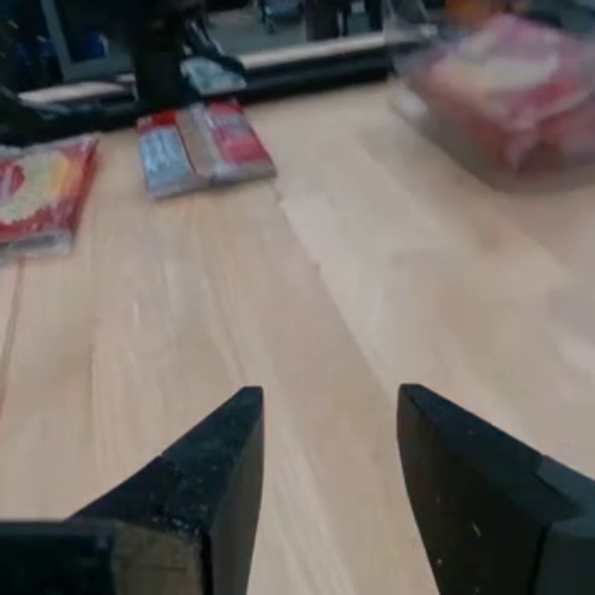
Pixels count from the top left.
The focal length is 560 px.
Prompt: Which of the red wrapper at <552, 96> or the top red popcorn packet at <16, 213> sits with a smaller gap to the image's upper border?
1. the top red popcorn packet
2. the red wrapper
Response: 2

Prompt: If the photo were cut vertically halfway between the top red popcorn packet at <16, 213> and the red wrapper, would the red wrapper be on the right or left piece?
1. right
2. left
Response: 1

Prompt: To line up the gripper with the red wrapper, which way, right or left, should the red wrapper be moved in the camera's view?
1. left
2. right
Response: 1

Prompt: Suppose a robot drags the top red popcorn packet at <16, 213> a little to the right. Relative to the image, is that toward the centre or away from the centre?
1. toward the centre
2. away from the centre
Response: 1

